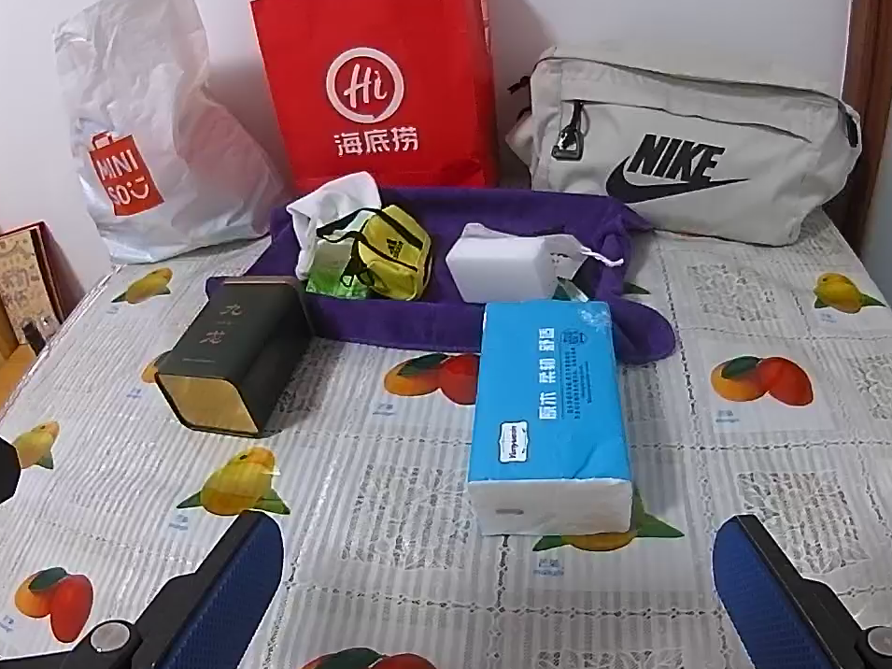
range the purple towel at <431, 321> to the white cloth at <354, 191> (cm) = 20.7
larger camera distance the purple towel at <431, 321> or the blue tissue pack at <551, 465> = purple towel
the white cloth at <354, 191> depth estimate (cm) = 55.9
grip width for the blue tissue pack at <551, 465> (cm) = 8.3
